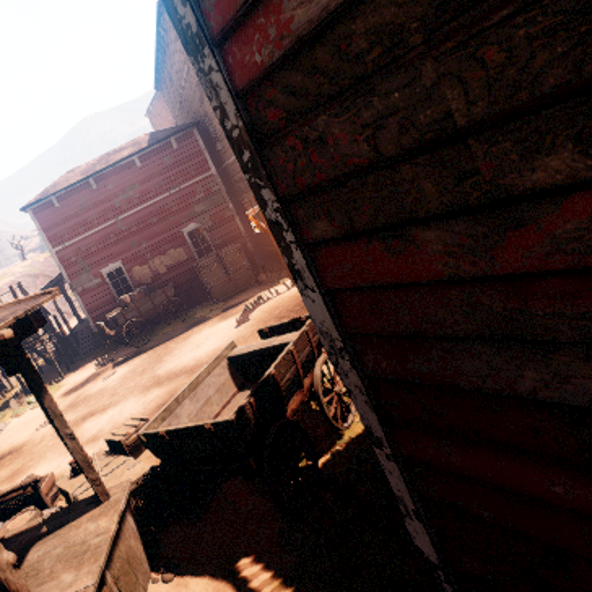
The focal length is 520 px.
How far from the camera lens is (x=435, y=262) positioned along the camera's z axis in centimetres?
176

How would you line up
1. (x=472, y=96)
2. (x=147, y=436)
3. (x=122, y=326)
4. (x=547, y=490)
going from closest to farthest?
(x=472, y=96) → (x=547, y=490) → (x=147, y=436) → (x=122, y=326)

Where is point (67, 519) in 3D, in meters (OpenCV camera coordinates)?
(-3.03, 2.97, 6.44)

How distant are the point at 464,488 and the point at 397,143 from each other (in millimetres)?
1446

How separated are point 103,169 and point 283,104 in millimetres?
21552

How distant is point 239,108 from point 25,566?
243 inches

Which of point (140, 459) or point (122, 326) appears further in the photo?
point (122, 326)

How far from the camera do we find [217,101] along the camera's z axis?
7.12 ft

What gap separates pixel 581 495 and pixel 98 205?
2246 cm

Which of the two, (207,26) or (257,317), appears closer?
(207,26)

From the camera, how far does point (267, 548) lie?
19.9 ft

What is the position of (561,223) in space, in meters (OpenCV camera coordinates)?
(0.64, -0.18, 1.41)

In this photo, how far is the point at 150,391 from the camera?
1398 cm

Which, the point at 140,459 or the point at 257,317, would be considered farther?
the point at 257,317

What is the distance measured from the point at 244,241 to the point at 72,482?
654 inches

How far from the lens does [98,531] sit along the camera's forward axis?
587 cm

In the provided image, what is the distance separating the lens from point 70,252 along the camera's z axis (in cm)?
2156

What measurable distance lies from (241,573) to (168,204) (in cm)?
1883

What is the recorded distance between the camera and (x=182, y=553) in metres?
6.57

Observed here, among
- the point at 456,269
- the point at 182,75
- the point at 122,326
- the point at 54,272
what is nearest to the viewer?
the point at 456,269

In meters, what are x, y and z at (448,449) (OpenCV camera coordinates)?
(0.60, 0.62, 2.21)

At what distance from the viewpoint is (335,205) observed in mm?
1989

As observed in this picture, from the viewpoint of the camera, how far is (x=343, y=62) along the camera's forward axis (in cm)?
166
